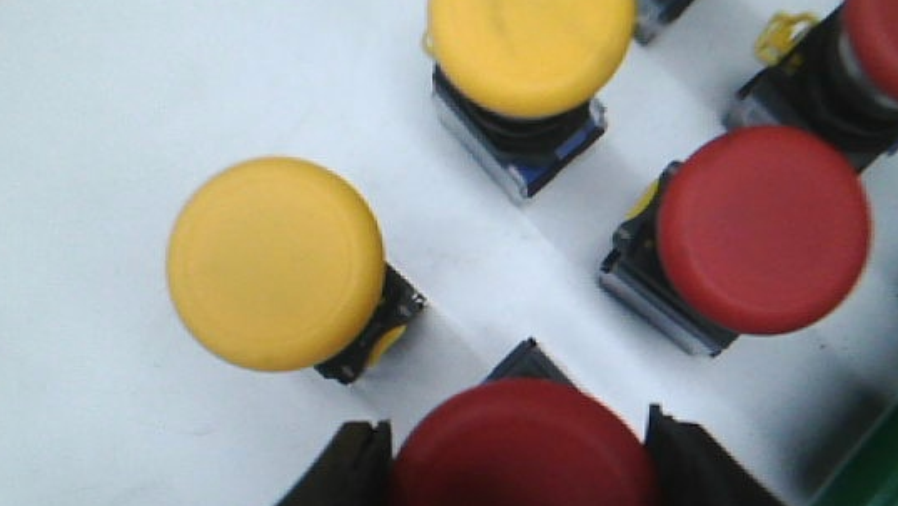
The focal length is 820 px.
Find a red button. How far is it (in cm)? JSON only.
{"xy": [765, 217], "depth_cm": 14.7}
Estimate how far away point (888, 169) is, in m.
0.227
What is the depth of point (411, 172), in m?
0.224
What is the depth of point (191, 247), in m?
0.144
